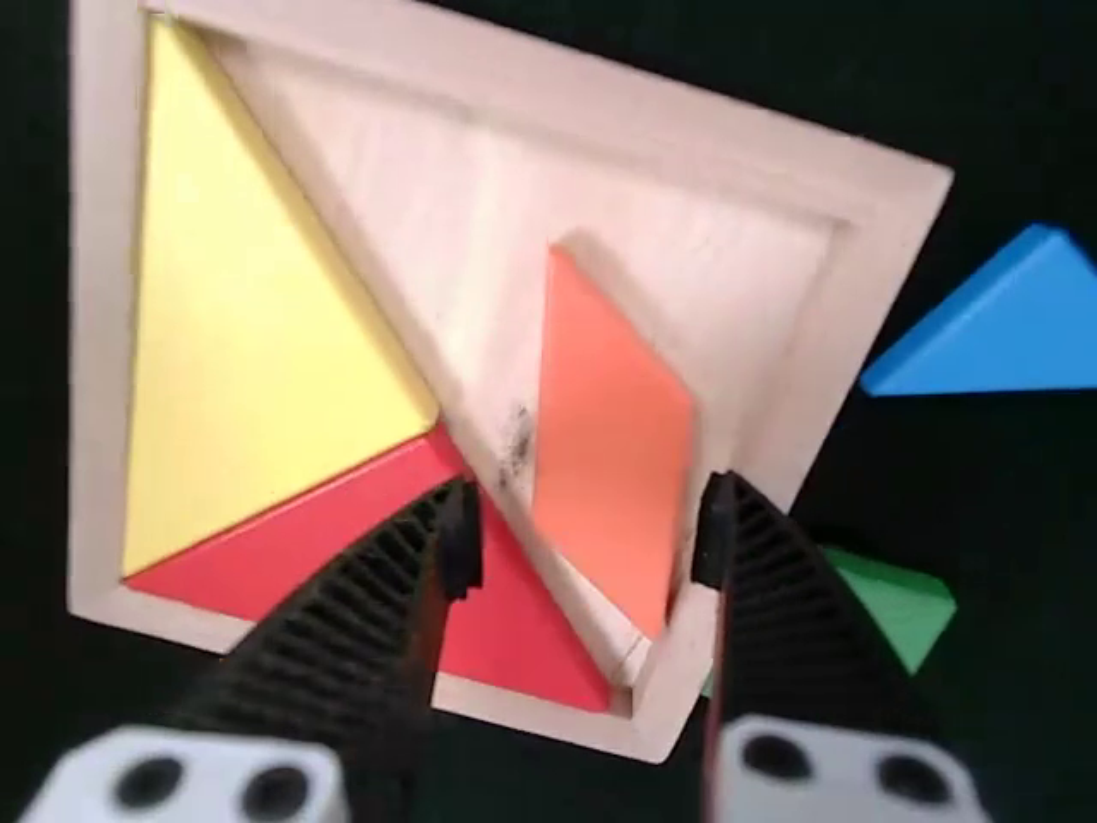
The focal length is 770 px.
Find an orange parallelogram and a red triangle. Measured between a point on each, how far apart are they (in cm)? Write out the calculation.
Orange parallelogram: at (609, 446), depth ~ 12.9 cm
Red triangle: at (516, 643), depth ~ 14.7 cm
Gap across the image ~ 4.2 cm
Depth gap = 14.7 - 12.9 = 1.8 cm
Straight-line distance = sqrt(gap across the image**2 + depth gap**2) = sqrt(4.2**2 + 1.8**2) = 4.6 cm
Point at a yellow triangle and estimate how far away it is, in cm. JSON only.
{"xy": [259, 360], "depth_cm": 12.5}
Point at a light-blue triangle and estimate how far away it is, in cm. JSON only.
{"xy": [995, 328], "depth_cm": 11.4}
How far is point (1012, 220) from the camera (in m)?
0.116
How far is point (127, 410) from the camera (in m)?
0.131
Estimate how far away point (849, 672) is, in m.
0.086
